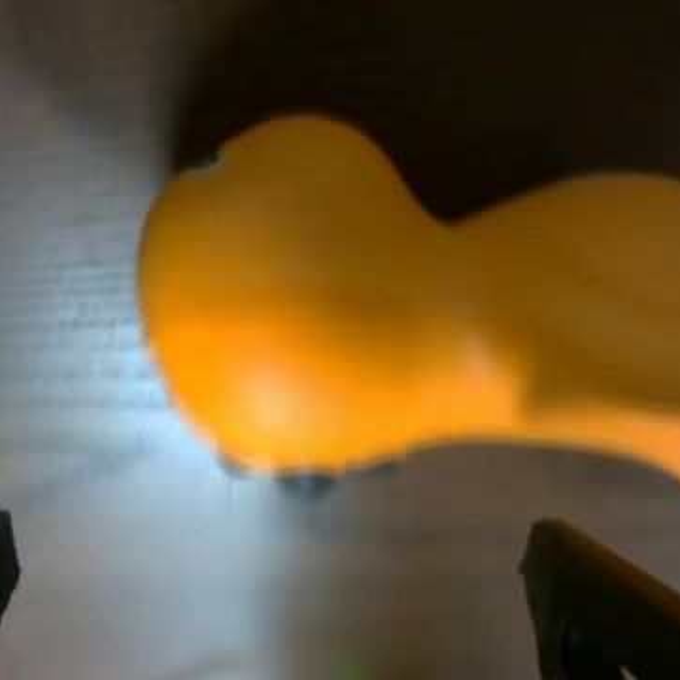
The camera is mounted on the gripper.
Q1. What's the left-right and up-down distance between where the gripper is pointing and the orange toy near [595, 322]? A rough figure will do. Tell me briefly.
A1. Correction is 6 cm to the right and 3 cm up.

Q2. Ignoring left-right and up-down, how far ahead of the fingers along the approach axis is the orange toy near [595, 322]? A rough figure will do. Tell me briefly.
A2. The orange toy near [595, 322] is 3 cm ahead.

